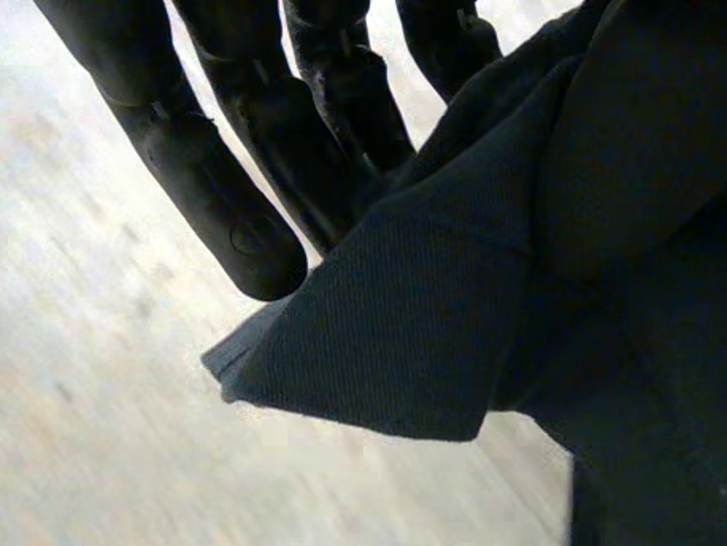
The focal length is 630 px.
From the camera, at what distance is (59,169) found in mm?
683

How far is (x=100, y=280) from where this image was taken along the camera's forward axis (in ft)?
2.04

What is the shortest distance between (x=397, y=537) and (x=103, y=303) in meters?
0.35

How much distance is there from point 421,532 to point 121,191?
1.477ft

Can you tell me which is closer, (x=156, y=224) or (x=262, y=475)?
(x=262, y=475)

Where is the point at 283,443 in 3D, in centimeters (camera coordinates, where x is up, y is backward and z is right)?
(-14.6, -53.5, -6.8)

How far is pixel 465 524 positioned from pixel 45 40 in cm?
70.6

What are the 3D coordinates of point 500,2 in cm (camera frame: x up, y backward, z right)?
(32.3, -74.4, 16.5)

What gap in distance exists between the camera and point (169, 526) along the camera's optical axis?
513 millimetres

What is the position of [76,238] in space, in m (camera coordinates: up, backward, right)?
(0.033, -0.644, -0.283)

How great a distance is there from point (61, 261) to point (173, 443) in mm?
225

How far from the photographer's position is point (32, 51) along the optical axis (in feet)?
2.47

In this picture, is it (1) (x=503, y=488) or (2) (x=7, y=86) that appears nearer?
(1) (x=503, y=488)

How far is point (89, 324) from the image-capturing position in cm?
60.2

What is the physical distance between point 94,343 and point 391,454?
0.29 m

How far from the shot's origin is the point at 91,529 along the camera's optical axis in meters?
0.52

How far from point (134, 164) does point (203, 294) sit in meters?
0.18

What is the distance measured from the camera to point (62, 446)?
21.67 inches

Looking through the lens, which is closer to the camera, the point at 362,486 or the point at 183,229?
the point at 362,486

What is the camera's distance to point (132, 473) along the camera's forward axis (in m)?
0.53

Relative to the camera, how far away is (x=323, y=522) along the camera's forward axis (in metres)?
0.50
